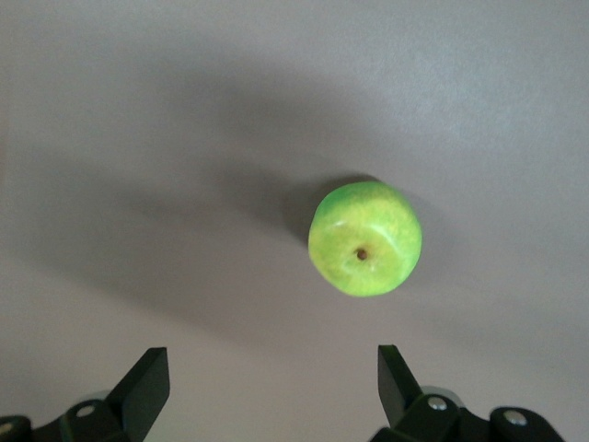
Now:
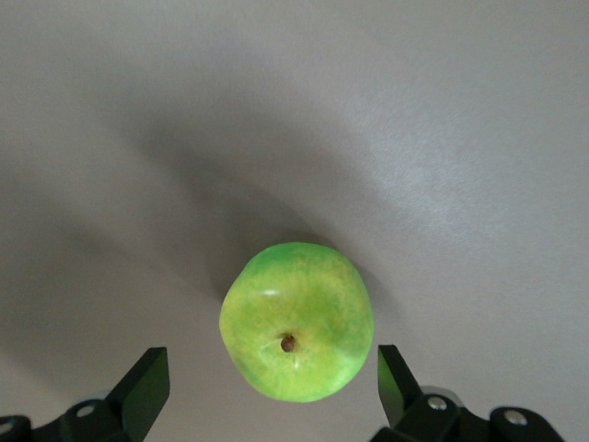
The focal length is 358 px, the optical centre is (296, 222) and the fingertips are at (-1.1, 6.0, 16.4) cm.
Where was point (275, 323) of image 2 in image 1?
[349, 242]
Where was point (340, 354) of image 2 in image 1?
[400, 251]
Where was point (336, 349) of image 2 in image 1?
[396, 248]
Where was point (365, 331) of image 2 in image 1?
[414, 231]
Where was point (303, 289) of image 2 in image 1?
[362, 214]
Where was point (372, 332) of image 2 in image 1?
[420, 232]
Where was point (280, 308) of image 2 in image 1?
[349, 231]
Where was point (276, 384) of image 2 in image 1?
[361, 285]
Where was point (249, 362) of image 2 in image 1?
[338, 275]
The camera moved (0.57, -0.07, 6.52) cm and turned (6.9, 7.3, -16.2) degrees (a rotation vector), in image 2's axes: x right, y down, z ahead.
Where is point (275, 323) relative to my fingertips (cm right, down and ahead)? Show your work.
In image 1: (349, 242)
Lens distortion: small
With the camera's turn undone = (349, 242) rotated by (-6.9, -7.3, 16.2) degrees = (290, 293)
Disparity in y = 293 − 323 = -30 px
Pixels from centre = 293 − 222 = 71 px
Depth = (focal length × move down − pixels from centre × move ahead) / disparity = (358 × (-0.07) − 71 × 6.52) / (-30) = (-25.06 − 462.92) / (-30) = -487.98 / (-30) = 16.3 cm
Right of the camera = (x − centre x) × depth / focal length = (275 − 296) × 16.3 / 358 = -1.0 cm
Down from the camera = (y − centre y) × depth / focal length = (323 − 222) × 16.3 / 358 = 4.6 cm
From the fingertips = (right, down, depth) − fingertips = (-1.0, 4.6, 16.3) − (-1.1, 6.0, 16.4) = (0.1, -1.4, -0.1) cm
If I closed now, would that point be between the fingertips? maybe
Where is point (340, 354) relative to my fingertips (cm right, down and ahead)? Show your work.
In image 1: (400, 251)
Lens distortion: small
With the camera's turn undone = (400, 251) rotated by (-6.9, -7.3, 16.2) degrees = (336, 315)
Disparity in y = 315 − 354 = -39 px
Pixels from centre = 315 − 222 = 93 px
Depth = (focal length × move down − pixels from centre × move ahead) / disparity = (358 × (-0.07) − 93 × 6.52) / (-39) = (-25.06 − 606.36) / (-39) = -631.42 / (-39) = 16.2 cm
Right of the camera = (x − centre x) × depth / focal length = (340 − 296) × 16.2 / 358 = 2.0 cm
Down from the camera = (y − centre y) × depth / focal length = (354 − 222) × 16.2 / 358 = 6.0 cm
From the fingertips = (right, down, depth) − fingertips = (2.0, 6.0, 16.2) − (-1.1, 6.0, 16.4) = (3.1, 0.0, -0.2) cm
If I closed now, would that point be between the fingertips? maybe
